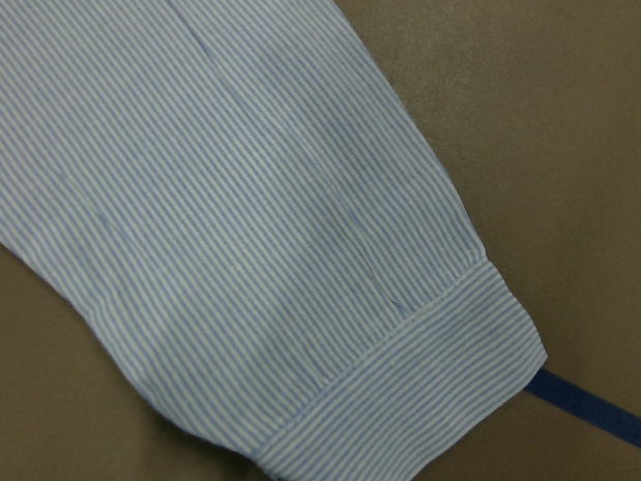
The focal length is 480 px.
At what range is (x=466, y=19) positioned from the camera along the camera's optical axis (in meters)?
0.190

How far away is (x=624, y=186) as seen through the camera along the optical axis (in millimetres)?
186

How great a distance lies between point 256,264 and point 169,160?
0.049m

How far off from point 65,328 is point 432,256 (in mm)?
130

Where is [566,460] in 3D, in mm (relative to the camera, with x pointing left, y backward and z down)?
(-88, -170, 79)

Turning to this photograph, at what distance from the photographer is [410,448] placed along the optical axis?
16.7 centimetres

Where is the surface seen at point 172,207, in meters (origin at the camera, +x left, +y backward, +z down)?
(0.052, -0.170, -0.012)

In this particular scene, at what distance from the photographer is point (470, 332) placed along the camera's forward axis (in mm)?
174

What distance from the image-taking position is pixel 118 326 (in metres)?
0.162

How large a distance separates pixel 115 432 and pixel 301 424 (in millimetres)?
62

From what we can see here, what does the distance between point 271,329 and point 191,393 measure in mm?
34

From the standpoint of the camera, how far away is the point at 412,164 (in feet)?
0.589

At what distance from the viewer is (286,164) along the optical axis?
0.176 meters

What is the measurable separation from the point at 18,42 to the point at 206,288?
0.371 feet

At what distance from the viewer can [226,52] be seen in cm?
18.0

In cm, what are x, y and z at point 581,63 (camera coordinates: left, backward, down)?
(-10.5, -19.2, -7.2)

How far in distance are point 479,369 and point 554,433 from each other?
0.035m

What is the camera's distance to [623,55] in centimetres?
19.4
